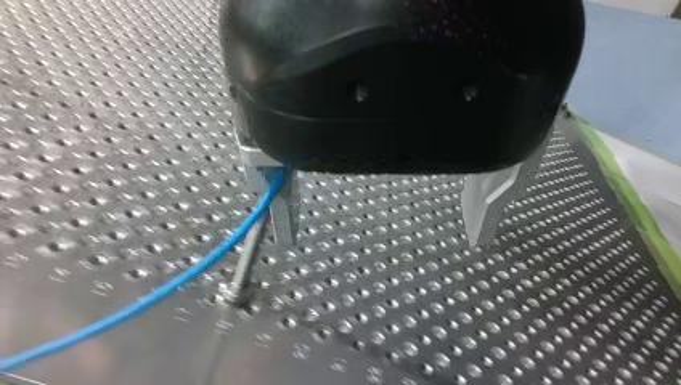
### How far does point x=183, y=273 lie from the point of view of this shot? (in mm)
Roughly 257 millimeters from the viewpoint.

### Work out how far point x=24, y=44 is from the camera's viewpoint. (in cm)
Maybe 37.1 centimeters.

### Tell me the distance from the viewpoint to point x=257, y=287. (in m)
Depth: 0.270 meters.

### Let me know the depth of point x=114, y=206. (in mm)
Estimated at 276 millimeters.

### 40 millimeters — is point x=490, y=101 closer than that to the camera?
Nope.

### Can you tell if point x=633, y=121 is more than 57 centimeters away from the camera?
Yep.

